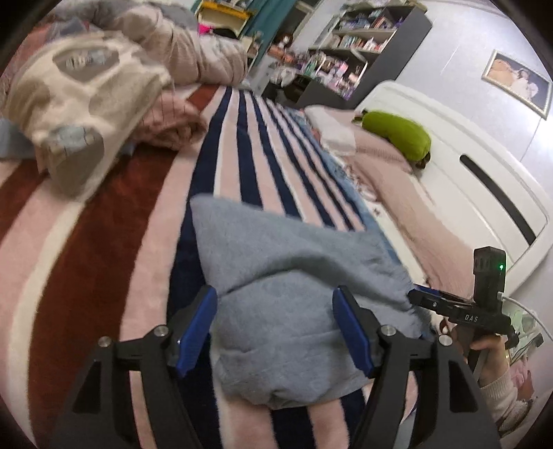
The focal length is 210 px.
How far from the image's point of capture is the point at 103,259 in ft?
0.418

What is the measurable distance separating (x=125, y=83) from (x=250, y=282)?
27.3 cm

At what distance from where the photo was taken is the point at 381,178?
0.649 m

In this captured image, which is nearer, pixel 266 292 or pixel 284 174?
pixel 266 292

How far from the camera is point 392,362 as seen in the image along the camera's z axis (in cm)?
5.5

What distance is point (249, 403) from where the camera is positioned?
111 mm

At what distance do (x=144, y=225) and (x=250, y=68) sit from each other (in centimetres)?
277.5

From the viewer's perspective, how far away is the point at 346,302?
0.330ft

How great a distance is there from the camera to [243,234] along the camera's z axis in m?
0.169

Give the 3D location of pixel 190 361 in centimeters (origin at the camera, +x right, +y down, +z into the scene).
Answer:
(-3.3, 5.0, 6.7)

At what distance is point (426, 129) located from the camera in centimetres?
83.3

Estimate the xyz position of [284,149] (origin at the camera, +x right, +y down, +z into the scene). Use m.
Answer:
(0.026, -0.224, 0.538)

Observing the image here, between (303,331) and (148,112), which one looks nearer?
(303,331)

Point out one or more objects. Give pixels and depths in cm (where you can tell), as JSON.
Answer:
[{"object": "white headboard", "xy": [484, 193]}, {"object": "green plush", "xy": [397, 135], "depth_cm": 76.8}, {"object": "grey-blue pants", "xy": [287, 304], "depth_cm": 13.3}, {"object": "striped blanket", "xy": [104, 242], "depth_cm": 13.6}]

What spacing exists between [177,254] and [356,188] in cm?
56.9

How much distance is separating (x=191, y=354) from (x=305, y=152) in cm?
62.9

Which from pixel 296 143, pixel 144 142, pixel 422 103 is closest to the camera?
pixel 144 142

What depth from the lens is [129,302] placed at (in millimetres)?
120
